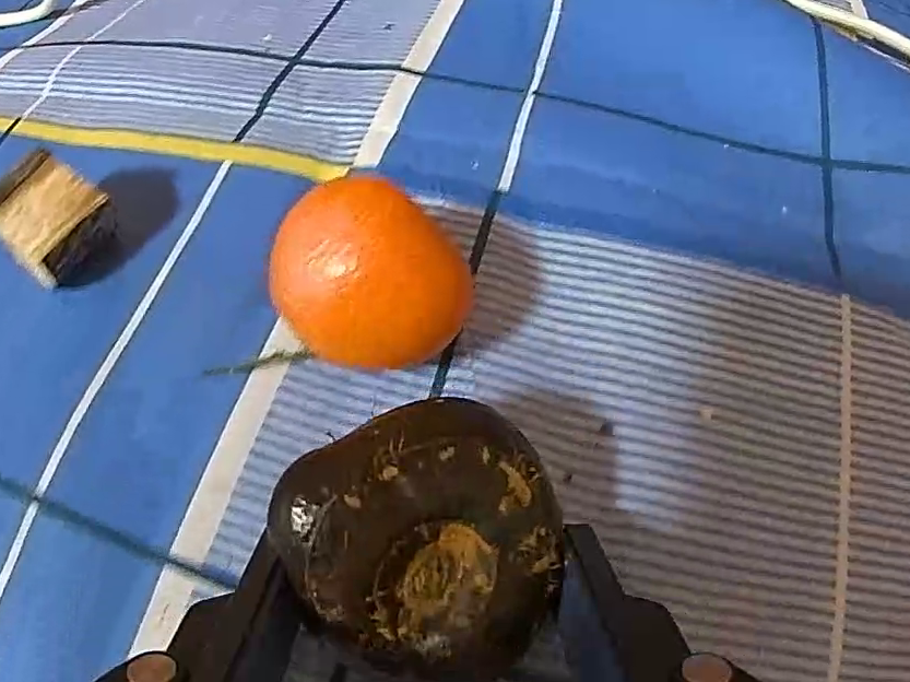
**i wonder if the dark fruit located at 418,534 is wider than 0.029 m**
Yes

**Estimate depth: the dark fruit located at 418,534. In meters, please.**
0.09

